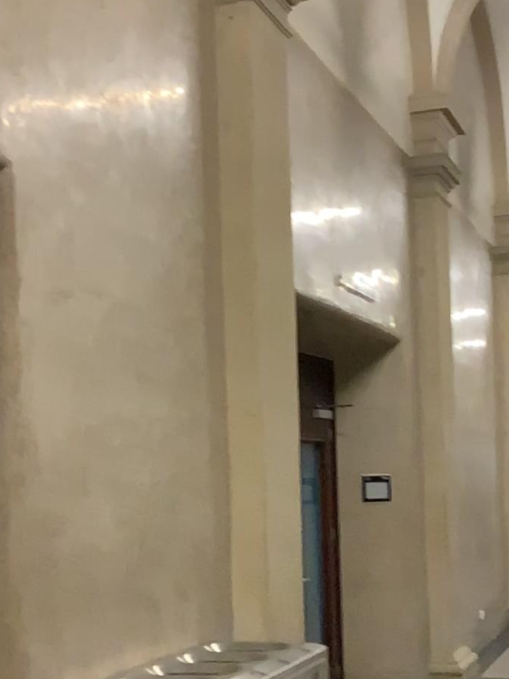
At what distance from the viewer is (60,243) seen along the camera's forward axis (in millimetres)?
4176

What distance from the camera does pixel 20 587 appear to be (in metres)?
3.84

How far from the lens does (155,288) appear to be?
4.92 meters

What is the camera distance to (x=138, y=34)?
494 centimetres

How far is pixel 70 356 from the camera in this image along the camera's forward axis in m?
4.18

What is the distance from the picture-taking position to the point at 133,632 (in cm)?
452

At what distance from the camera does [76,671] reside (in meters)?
4.10

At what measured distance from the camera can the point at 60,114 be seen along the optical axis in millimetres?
4254
